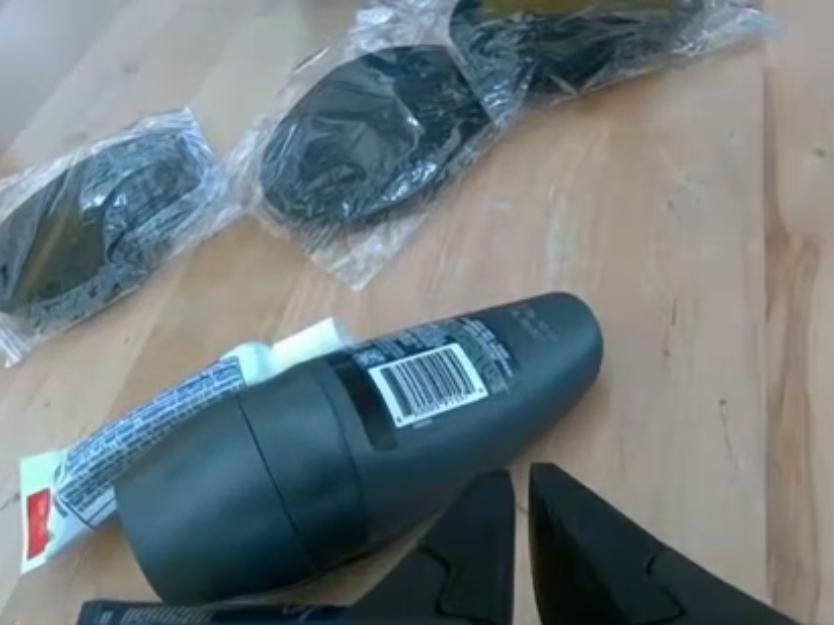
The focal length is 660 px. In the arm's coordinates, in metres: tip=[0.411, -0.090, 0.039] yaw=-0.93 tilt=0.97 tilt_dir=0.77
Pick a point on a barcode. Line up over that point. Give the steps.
Barcode: at (430, 383)
Spot straight below the gripper: (536, 571)
Error right in the image ≈ -0.018 m
Error up in the image ≈ 0.033 m
Image right, in the arm's axes = (cos(yaw), sin(yaw)) = (cos(-0.93), sin(-0.93)) = (0.598, -0.802)
Image up, in the arm's axes = (-sin(yaw), cos(yaw)) = (0.802, 0.598)
Move = error right * image right + error up * image up = -0.018 * (0.598, -0.802) + 0.033 * (0.802, 0.598) = (0.016, 0.034) m
Target = tip + move = (0.411, -0.090) + (0.016, 0.034) = (0.427, -0.056) m
Length of the move = sqrt(0.016^2 + 0.034^2) = 0.038 m
Lined up already (within 0.02 m)? 0.038 >= 0.02, so no
